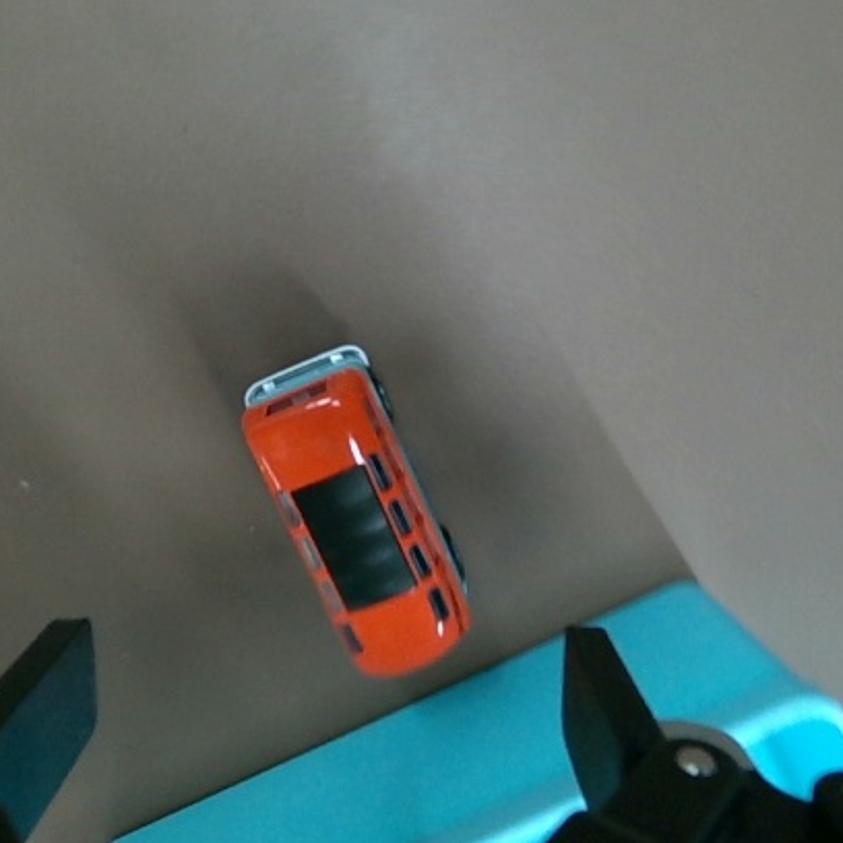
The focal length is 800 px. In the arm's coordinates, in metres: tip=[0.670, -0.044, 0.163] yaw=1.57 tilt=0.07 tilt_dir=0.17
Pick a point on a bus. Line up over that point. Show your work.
Bus: at (354, 515)
Where the gripper would land: (350, 469)
Error right in the image: about 0.001 m
Error up in the image: about -0.017 m
Image right, in the arm's axes = (cos(yaw), sin(yaw)) = (cos(1.57), sin(1.57)) = (0.001, 1.000)
Image up, in the arm's axes = (-sin(yaw), cos(yaw)) = (-1.000, 0.001)
Move = error right * image right + error up * image up = 0.001 * (0.001, 1.000) + (-0.017) * (-1.000, 0.001) = (0.017, 0.001) m
Goal = tip + move = (0.670, -0.044) + (0.017, 0.001) = (0.687, -0.043) m
Distance to move = sqrt(0.017^2 + 0.001^2) = 0.017 m
Lined up already (within 0.02 m)? 0.017 < 0.02, so yes
